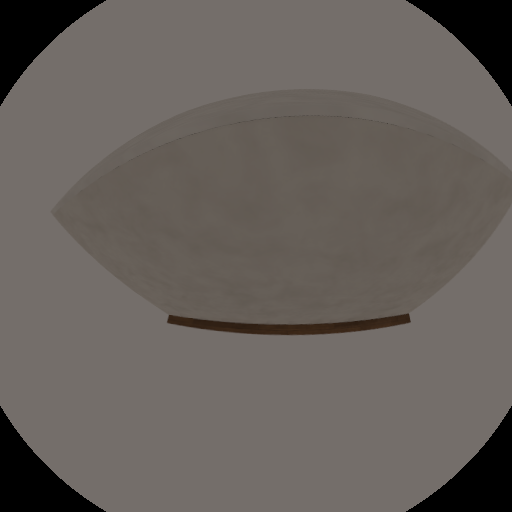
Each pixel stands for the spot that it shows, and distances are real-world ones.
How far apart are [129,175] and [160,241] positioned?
0.571 meters

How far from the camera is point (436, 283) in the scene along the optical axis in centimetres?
136.6

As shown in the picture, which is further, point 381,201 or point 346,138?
point 381,201

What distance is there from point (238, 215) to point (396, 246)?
1.104 meters

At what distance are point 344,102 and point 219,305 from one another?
2283mm

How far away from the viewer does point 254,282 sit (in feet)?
5.137

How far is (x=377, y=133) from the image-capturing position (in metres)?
0.482

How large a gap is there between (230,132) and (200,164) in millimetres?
209

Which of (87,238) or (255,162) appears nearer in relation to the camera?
(255,162)

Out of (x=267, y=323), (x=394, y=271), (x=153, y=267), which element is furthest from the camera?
(x=267, y=323)

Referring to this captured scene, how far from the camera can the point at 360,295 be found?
5.417 ft

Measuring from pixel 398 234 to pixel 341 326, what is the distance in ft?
6.662

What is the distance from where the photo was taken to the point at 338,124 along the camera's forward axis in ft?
1.642

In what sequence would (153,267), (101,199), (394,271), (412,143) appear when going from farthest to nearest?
(153,267) > (394,271) > (101,199) > (412,143)

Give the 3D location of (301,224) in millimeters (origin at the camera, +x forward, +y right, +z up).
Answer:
(961, 253, 175)

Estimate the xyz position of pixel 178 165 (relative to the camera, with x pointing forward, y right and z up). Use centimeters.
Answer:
(71.1, -36.4, 42.5)

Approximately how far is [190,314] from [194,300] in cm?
82.4

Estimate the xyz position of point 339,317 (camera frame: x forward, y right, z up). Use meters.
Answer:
(2.279, 1.203, -0.886)

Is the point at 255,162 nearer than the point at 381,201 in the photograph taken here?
Yes

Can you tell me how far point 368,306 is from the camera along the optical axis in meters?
1.912

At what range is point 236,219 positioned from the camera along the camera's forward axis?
977mm

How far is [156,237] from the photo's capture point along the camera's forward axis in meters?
1.166

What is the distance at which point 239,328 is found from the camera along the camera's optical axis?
275.1 centimetres
